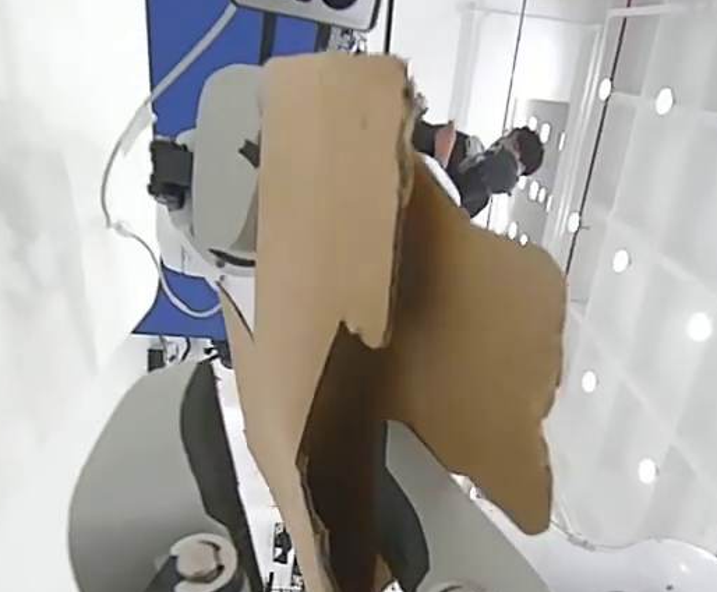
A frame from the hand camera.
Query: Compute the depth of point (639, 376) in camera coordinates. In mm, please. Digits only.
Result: 6220
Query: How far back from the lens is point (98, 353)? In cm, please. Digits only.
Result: 52.3
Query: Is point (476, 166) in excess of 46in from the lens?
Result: yes
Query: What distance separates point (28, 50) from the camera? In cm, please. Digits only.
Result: 41.1
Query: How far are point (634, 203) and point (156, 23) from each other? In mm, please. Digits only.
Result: 6351
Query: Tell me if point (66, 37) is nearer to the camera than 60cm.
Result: yes
